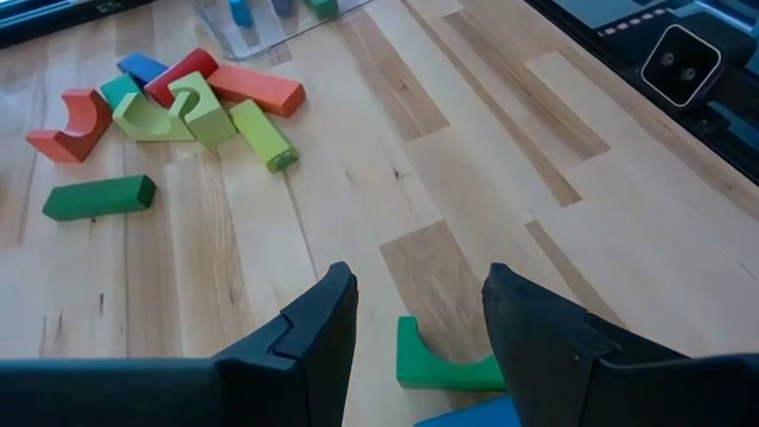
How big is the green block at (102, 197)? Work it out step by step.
Real size ≈ 7.9 cm
Edges: (44, 205), (155, 190)
Apparent size = √((155 − 44)² + (205 − 190)²) = 112 px
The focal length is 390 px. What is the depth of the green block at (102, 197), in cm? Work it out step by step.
Distance = focal length × real size / apparent size = 390 × 7.9 / 112 = 27.5 cm
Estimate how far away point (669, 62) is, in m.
0.259
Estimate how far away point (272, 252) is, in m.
0.255
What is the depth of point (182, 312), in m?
0.239
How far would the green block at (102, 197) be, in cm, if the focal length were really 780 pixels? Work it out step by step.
Distance = focal length × real size / apparent size = 780 × 7.9 / 112 = 55.0 cm
